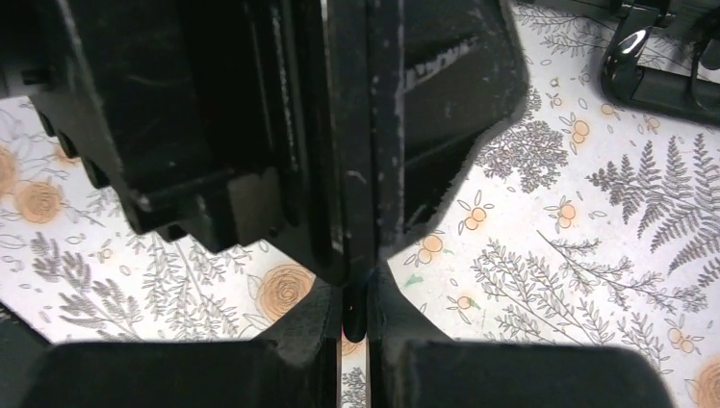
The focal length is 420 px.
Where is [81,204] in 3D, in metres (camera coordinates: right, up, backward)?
(-0.183, 0.000, -0.269)

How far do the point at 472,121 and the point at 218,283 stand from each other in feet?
0.71

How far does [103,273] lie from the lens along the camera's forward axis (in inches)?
10.34

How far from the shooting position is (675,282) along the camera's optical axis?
0.27 meters

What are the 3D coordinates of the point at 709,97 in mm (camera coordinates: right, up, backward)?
(227, 69, -271)

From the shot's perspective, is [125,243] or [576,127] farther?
[576,127]

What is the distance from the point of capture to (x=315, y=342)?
2.98 inches

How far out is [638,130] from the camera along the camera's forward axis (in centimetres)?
29.0

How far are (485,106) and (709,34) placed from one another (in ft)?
0.90

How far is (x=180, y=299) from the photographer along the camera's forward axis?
0.859ft

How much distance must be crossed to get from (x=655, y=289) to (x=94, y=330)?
365 millimetres

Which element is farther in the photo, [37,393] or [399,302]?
[399,302]

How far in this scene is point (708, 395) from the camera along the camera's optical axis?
0.26 m

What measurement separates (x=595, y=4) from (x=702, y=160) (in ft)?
0.43

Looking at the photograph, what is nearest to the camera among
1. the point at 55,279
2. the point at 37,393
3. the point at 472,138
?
the point at 37,393

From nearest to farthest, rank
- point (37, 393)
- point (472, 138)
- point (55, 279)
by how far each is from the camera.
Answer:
point (37, 393), point (472, 138), point (55, 279)

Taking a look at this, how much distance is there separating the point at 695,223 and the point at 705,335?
7.4 cm

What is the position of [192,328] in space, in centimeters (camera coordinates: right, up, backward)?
(-10.6, -7.9, -25.9)

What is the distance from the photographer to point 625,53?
266 mm

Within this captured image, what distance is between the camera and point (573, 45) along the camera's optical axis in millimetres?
298

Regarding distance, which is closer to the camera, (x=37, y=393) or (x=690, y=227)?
(x=37, y=393)

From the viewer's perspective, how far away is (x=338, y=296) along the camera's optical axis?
104 millimetres
